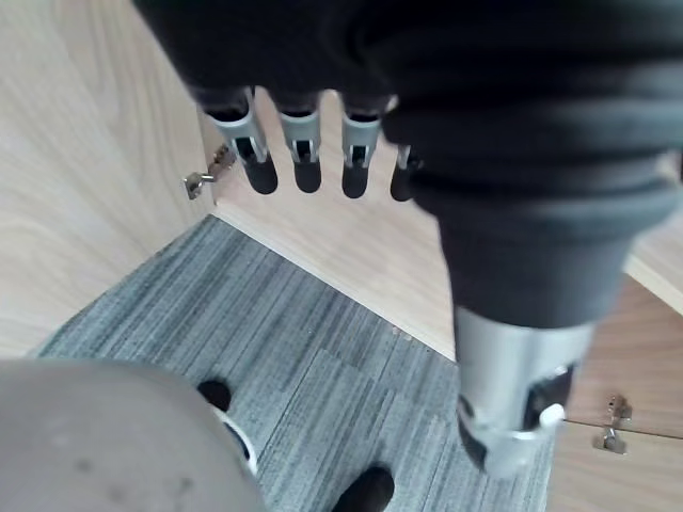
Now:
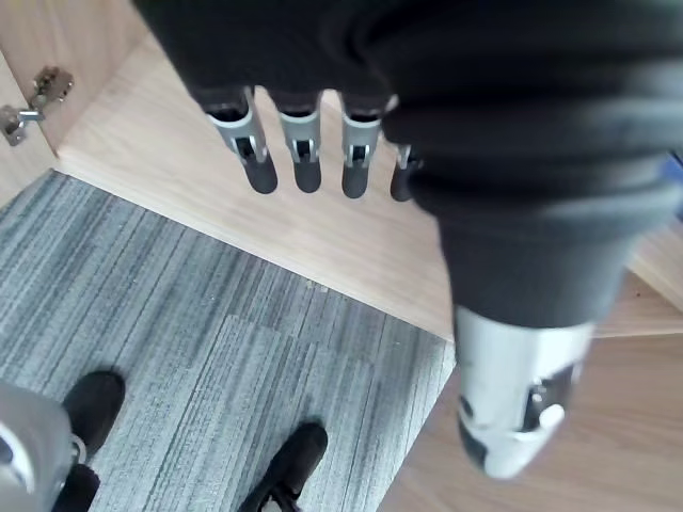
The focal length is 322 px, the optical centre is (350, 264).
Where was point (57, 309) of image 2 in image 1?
[193, 325]
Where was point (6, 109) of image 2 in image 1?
[194, 174]
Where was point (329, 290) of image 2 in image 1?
[412, 339]
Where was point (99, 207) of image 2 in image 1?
[236, 245]
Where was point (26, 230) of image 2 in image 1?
[182, 259]
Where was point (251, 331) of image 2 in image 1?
[337, 367]
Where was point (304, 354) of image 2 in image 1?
[382, 399]
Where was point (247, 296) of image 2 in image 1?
[337, 333]
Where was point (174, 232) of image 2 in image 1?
[287, 270]
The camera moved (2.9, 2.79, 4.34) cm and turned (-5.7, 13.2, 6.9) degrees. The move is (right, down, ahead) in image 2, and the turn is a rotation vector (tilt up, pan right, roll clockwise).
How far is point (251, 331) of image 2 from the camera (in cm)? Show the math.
Same point in image 1: (337, 367)
Lens distortion: small
Corrected for the turn = (337, 367) rotated by (5.7, -13.2, -6.9) degrees = (273, 341)
Parallax in x = 273 − 251 = 22 px
Pixels from centre = 273 − 350 = -77 px
Depth = (focal length × move right − pixels from centre × move ahead) ÷ parallax = (322 × 2.9 − (-77) × 4.34) ÷ 22 = (933.8 − (-334.18)) ÷ 22 = 1267.98 ÷ 22 = 57.6 cm
